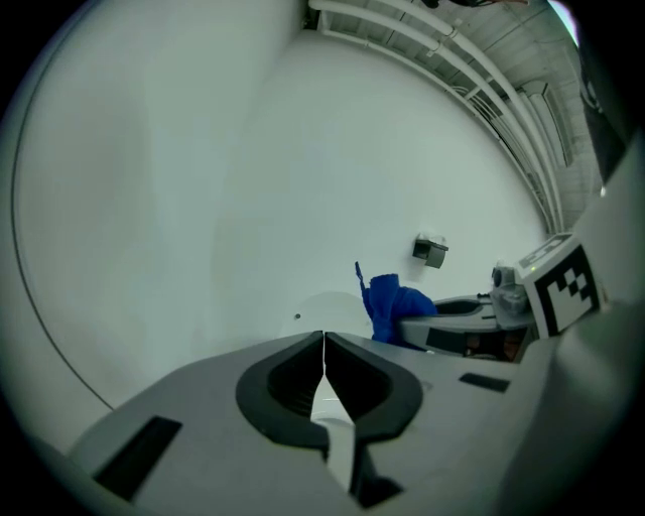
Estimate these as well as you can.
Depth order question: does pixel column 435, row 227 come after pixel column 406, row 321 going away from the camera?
yep

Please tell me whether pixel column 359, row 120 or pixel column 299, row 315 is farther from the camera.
pixel column 359, row 120

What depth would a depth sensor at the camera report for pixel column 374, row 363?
approx. 6.3 cm

